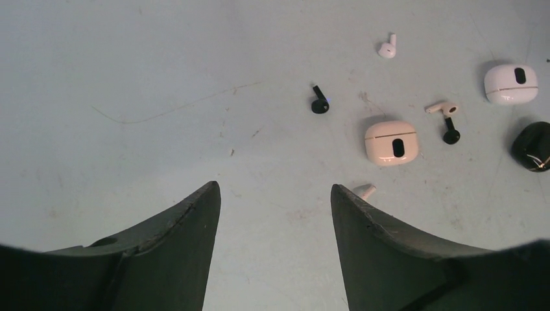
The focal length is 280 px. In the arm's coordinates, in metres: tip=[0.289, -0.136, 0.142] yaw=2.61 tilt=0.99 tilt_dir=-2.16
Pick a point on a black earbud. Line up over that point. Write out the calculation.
Black earbud: at (320, 105)
Where the gripper would land: (260, 187)
Gap right in the picture ≈ 0.059 m
Gap up in the picture ≈ 0.083 m
Picture right, in the arm's axes = (cos(yaw), sin(yaw)) = (cos(2.61), sin(2.61)) = (-0.862, 0.507)
Picture up, in the arm's axes = (-sin(yaw), cos(yaw)) = (-0.507, -0.862)
Move = gap right × picture right + gap up × picture up = 0.059 × (-0.862, 0.507) + 0.083 × (-0.507, -0.862) = (-0.093, -0.042) m
Goal = tip + move = (0.289, -0.136) + (-0.093, -0.042) = (0.196, -0.178) m
Length of the move = √((-0.093)² + (-0.042)²) = 0.102 m
Lined up to begin with (within 0.02 m)? 0.102 ≥ 0.02, so no
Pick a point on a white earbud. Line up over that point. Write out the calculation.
White earbud: at (386, 52)
Where the gripper would land: (260, 187)
Gap right in the picture ≈ 0.133 m
Gap up in the picture ≈ 0.144 m
Picture right, in the arm's axes = (cos(yaw), sin(yaw)) = (cos(2.61), sin(2.61)) = (-0.862, 0.507)
Picture up, in the arm's axes = (-sin(yaw), cos(yaw)) = (-0.507, -0.862)
Move = gap right × picture right + gap up × picture up = 0.133 × (-0.862, 0.507) + 0.144 × (-0.507, -0.862) = (-0.188, -0.057) m
Goal = tip + move = (0.289, -0.136) + (-0.188, -0.057) = (0.101, -0.193) m
Length of the move = √((-0.188)² + (-0.057)²) = 0.196 m
Lined up to begin with (within 0.02 m)? 0.196 ≥ 0.02, so no
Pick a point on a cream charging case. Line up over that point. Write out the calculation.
Cream charging case: at (390, 136)
Where the gripper would land: (260, 187)
Gap right in the picture ≈ 0.127 m
Gap up in the picture ≈ 0.050 m
Picture right, in the arm's axes = (cos(yaw), sin(yaw)) = (cos(2.61), sin(2.61)) = (-0.862, 0.507)
Picture up, in the arm's axes = (-sin(yaw), cos(yaw)) = (-0.507, -0.862)
Move = gap right × picture right + gap up × picture up = 0.127 × (-0.862, 0.507) + 0.050 × (-0.507, -0.862) = (-0.135, 0.021) m
Goal = tip + move = (0.289, -0.136) + (-0.135, 0.021) = (0.154, -0.115) m
Length of the move = √((-0.135)² + 0.021²) = 0.137 m
Lined up to begin with (within 0.02 m)? 0.137 ≥ 0.02, so no
